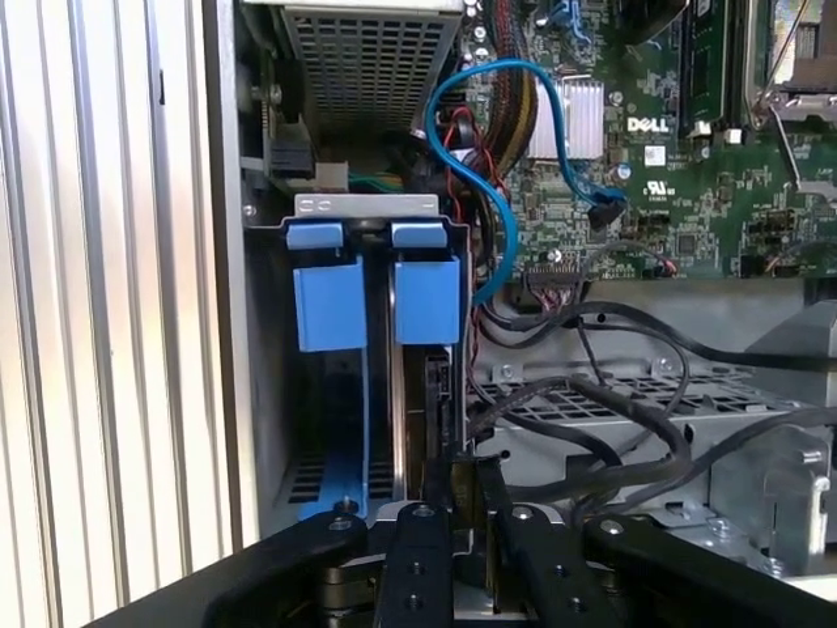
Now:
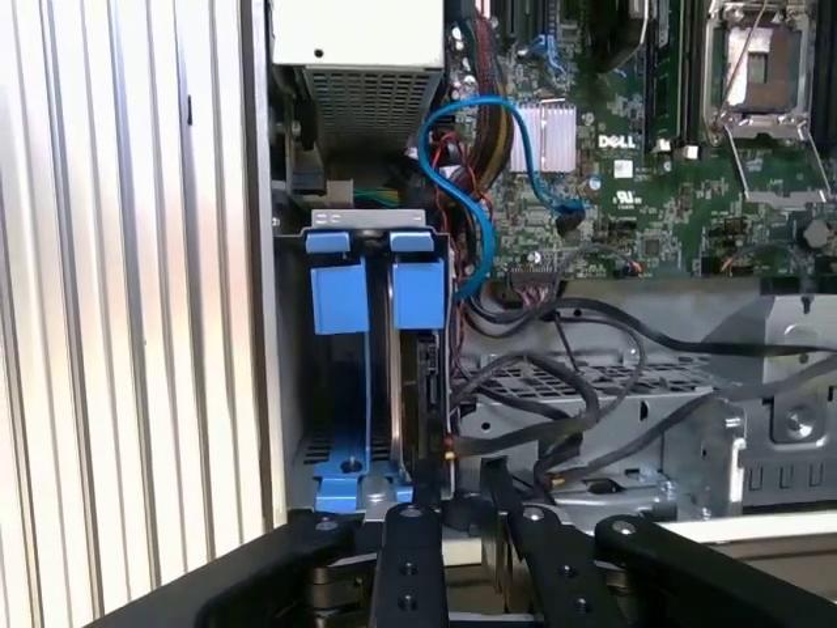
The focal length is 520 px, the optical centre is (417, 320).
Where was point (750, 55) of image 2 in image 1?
[799, 26]
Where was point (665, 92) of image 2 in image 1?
[705, 67]
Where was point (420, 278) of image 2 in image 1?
[429, 279]
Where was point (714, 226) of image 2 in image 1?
[756, 221]
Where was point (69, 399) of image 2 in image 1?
[24, 417]
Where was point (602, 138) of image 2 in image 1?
[631, 120]
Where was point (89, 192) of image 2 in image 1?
[45, 180]
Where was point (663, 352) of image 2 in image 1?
[697, 362]
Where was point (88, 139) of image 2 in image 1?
[43, 118]
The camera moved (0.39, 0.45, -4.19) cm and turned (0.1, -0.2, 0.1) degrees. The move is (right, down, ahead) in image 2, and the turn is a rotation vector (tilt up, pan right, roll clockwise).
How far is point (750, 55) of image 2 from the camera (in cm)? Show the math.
In image 1: (799, 26)
Lens distortion: small
Corrected for the turn = (799, 26) rotated by (-0.1, 0.2, -0.1) degrees = (801, 26)
Parallax in x = 801 - 750 = 51 px
Pixels from centre = 801 - 417 = 384 px
Depth = (focal length * move right - pixels from centre * move ahead) / parallax = (520 * 0.39 - 384 * (-4.19)) / 51 = (202.8 - (-1608.96)) / 51 = 1811.76 / 51 = 35.5 cm
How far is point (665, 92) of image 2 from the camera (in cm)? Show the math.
In image 1: (705, 67)
Lens distortion: small
Corrected for the turn = (705, 67) rotated by (-0.1, 0.2, -0.1) degrees = (707, 67)
Parallax in x = 707 - 665 = 42 px
Pixels from centre = 707 - 417 = 290 px
Depth = (focal length * move right - pixels from centre * move ahead) / parallax = (520 * 0.39 - 290 * (-4.19)) / 42 = (202.8 - (-1215.1)) / 42 = 1417.9 / 42 = 33.8 cm
